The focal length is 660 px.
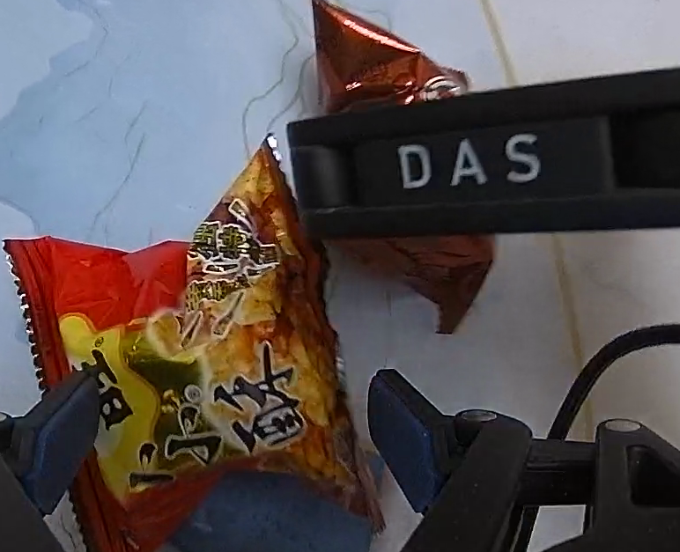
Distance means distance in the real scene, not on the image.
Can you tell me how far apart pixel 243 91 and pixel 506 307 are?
0.416 ft

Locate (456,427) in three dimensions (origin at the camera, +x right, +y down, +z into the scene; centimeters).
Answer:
(2.0, 2.6, 10.9)

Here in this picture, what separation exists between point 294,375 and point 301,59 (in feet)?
0.46

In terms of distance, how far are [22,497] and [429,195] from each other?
0.247 feet

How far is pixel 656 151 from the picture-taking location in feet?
0.25

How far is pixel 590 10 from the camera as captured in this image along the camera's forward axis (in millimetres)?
286

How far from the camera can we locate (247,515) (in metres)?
0.20

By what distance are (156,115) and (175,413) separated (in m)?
0.12

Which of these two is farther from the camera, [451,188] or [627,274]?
[627,274]

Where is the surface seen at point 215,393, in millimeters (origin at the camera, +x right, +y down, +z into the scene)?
(-28, 27, 146)

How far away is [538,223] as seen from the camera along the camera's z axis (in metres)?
0.09

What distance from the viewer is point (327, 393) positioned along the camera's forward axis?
16.2cm

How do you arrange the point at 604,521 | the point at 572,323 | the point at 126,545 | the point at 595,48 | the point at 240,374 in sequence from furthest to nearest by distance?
1. the point at 595,48
2. the point at 572,323
3. the point at 126,545
4. the point at 240,374
5. the point at 604,521

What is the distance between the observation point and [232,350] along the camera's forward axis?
147 mm

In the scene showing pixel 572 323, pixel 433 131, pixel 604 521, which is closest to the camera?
pixel 604 521

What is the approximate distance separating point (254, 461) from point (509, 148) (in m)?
0.10

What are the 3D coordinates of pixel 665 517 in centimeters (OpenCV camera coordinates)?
(4.1, 3.0, 7.1)

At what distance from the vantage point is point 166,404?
0.486 feet

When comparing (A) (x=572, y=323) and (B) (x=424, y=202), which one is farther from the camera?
(A) (x=572, y=323)

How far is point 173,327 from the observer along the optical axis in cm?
15.2

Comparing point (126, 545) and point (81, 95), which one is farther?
point (81, 95)

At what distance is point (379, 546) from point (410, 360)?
65mm

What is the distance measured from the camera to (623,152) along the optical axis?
0.08 meters
